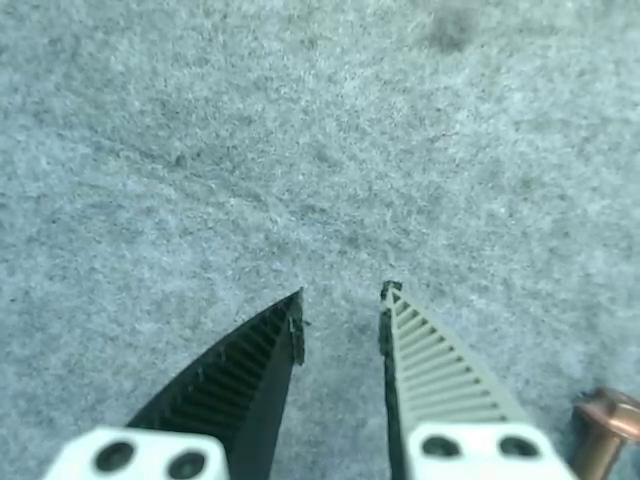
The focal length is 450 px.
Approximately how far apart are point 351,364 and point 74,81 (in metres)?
0.13

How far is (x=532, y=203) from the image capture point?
142 millimetres

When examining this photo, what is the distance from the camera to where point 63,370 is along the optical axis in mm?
147

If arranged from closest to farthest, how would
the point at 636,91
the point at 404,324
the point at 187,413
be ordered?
the point at 187,413 → the point at 404,324 → the point at 636,91

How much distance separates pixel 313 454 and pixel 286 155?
0.316ft

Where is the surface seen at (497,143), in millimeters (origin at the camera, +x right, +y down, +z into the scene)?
(55, -30, 142)

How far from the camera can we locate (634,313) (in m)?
0.14

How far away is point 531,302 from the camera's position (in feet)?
0.47

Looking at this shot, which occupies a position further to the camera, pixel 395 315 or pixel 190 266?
pixel 190 266

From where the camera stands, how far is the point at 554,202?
0.14 metres

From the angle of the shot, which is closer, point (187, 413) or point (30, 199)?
point (187, 413)

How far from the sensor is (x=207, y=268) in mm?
145

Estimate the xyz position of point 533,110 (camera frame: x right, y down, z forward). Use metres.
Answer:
(0.066, -0.040, 0.141)

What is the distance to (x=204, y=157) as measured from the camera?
14.4 centimetres

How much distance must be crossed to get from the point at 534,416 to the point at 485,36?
12.1 cm

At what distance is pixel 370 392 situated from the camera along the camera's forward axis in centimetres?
14.5

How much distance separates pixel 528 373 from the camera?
0.472 feet

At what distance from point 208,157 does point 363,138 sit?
5.0 centimetres

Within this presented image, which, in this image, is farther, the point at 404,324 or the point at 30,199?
the point at 30,199

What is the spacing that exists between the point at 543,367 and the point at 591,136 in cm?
7.4

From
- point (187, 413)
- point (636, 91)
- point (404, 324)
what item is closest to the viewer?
point (187, 413)

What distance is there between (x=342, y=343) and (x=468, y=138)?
76mm

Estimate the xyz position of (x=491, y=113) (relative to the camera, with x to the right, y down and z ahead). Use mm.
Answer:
(54, -39, 141)
